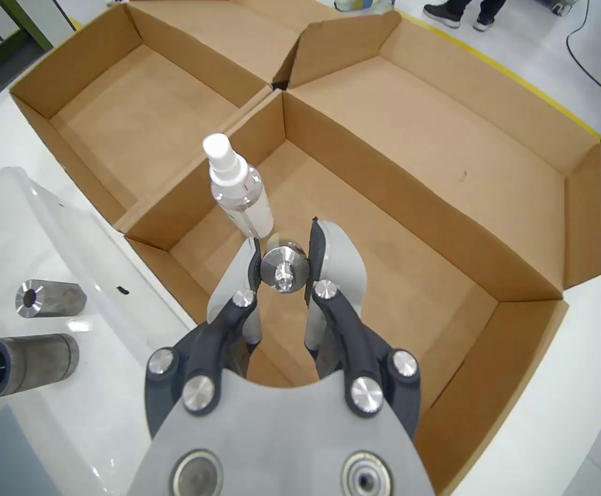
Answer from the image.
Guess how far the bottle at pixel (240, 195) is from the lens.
15.7 centimetres
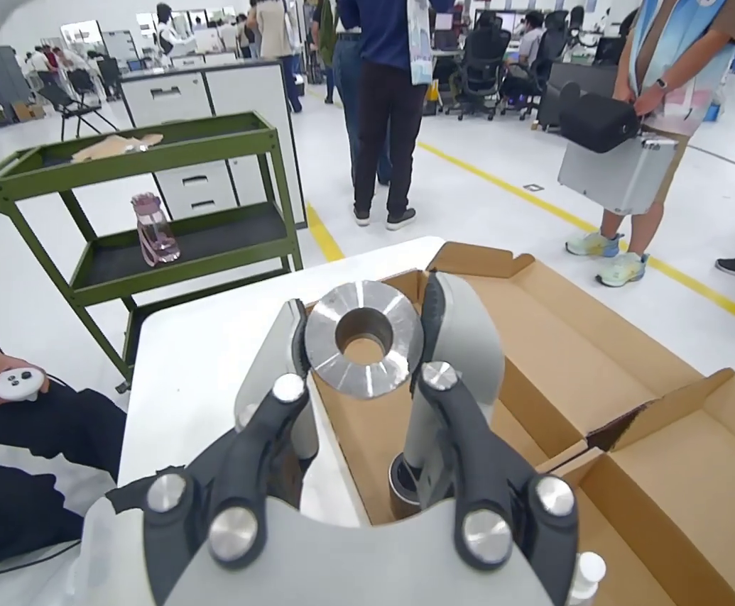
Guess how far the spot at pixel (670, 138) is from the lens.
110.9 centimetres
